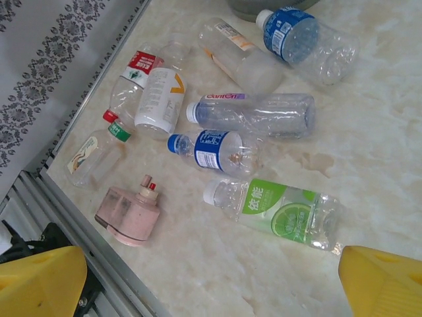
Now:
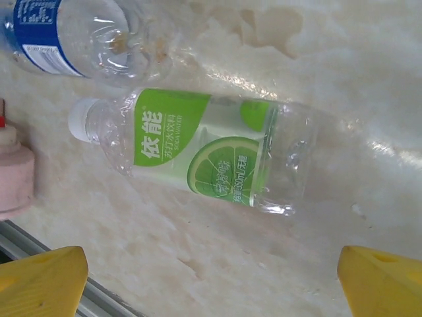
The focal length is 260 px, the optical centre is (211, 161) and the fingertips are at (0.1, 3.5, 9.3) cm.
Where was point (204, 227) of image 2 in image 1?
[265, 273]
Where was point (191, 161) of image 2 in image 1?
[275, 213]
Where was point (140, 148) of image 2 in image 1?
[248, 204]
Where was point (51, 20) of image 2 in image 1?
[218, 143]
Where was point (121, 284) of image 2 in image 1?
[190, 315]
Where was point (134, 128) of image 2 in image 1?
[246, 194]
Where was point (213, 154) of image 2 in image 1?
[287, 210]
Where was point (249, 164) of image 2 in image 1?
[305, 217]
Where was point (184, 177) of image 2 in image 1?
[270, 221]
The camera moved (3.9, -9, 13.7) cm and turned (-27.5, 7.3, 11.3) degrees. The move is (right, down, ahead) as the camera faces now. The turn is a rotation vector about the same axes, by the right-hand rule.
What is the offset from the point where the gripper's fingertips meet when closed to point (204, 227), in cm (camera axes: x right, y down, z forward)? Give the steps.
In image 1: (265, 273)
Lens distortion: small
Without the rotation = (265, 273) rotated by (27.5, -7.3, -11.3) degrees = (235, 133)
Shift in y = 133 - 227 = -94 px
Pixels from centre = 133 - 161 = -28 px
Depth = (focal length × move down - pixels from centre × move ahead) / shift = (260 × (-9) - (-28) × 13.7) / (-94) = (-2340 - (-383.6)) / (-94) = -1956.4 / (-94) = 20.8 cm
Right of the camera = (x - centre x) × depth / focal length = (204 - 211) × 20.8 / 260 = -0.6 cm
Down from the camera = (y - centre y) × depth / focal length = (227 - 161) × 20.8 / 260 = 5.3 cm
Offset = (right, down, depth) - fingertips = (-0.6, 5.3, 20.8) - (0.1, 3.5, 9.3) = (-0.7, 1.8, 11.5) cm
If I closed now, would that point be between the fingertips? no
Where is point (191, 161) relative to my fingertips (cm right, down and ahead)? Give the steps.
In image 1: (275, 213)
Lens distortion: small
Without the rotation = (275, 213) rotated by (27.5, -7.3, -11.3) degrees = (238, 76)
Shift in y = 76 - 161 = -85 px
Pixels from centre = 76 - 161 = -85 px
Depth = (focal length × move down - pixels from centre × move ahead) / shift = (260 × (-9) - (-85) × 13.7) / (-85) = (-2340 - (-1164.5)) / (-85) = -1175.5 / (-85) = 13.8 cm
Right of the camera = (x - centre x) × depth / focal length = (191 - 211) × 13.8 / 260 = -1.1 cm
Down from the camera = (y - centre y) × depth / focal length = (161 - 161) × 13.8 / 260 = 0.0 cm
Offset = (right, down, depth) - fingertips = (-1.1, 0.0, 13.8) - (0.1, 3.5, 9.3) = (-1.2, -3.5, 4.5) cm
If I closed now, would that point be between the fingertips? no
